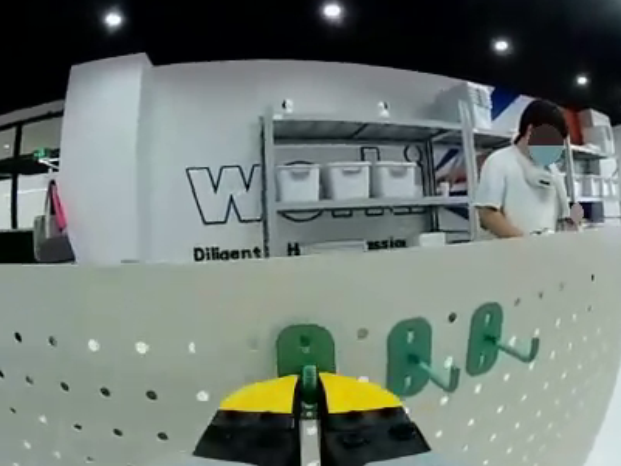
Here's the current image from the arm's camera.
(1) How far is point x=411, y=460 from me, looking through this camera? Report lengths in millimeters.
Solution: 56 mm.
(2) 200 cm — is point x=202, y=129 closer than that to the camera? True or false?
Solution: False.
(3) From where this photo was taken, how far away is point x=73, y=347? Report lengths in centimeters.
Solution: 12.1 cm.
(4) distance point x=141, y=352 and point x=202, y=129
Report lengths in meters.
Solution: 2.599 m.
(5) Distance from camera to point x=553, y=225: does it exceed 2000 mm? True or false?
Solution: False.
